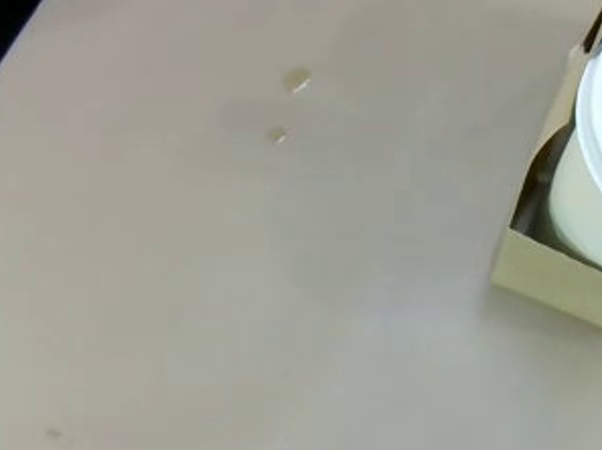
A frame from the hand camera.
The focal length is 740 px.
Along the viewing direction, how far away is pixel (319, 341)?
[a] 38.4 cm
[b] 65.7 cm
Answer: [a]
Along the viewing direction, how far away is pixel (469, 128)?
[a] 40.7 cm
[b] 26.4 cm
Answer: [a]
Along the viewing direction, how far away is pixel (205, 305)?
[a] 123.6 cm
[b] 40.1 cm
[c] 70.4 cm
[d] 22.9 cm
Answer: [b]
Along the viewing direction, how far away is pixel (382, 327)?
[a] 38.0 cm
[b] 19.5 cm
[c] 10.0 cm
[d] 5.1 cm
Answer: [a]
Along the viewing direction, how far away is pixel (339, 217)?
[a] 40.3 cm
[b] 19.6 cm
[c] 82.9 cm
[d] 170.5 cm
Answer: [a]
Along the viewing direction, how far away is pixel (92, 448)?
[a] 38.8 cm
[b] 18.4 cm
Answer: [a]
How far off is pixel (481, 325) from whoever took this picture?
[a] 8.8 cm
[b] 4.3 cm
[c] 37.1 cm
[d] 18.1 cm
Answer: [c]
